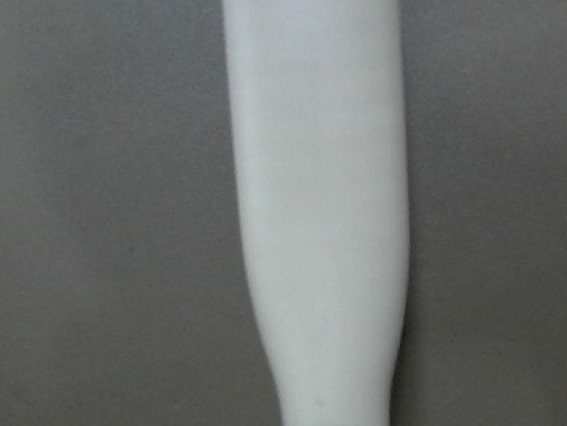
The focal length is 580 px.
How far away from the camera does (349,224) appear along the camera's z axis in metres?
0.170

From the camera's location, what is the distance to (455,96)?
0.601ft

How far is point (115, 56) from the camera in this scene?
0.196 metres

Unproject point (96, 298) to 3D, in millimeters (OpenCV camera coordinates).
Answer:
(-61, 28, 196)

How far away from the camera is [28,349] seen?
198 millimetres

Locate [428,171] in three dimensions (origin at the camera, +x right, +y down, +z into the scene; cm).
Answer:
(4.6, -1.3, 18.4)

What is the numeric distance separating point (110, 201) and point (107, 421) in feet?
0.239

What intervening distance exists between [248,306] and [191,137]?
5.8cm

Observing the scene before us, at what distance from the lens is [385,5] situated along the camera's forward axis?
6.96 inches

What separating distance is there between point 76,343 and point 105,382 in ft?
0.053

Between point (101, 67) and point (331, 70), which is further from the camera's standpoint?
point (101, 67)

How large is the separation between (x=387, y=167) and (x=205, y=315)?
7.6 cm

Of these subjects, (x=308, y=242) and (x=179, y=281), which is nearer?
(x=308, y=242)

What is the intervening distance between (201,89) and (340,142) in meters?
0.052

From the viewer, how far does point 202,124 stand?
192 mm

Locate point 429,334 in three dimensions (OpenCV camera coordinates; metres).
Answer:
(0.047, 0.039, 0.183)

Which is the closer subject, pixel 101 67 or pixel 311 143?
pixel 311 143

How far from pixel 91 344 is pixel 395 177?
4.46 inches

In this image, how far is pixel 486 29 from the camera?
0.599 ft

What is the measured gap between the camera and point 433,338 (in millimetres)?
182

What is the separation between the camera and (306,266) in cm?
17.0
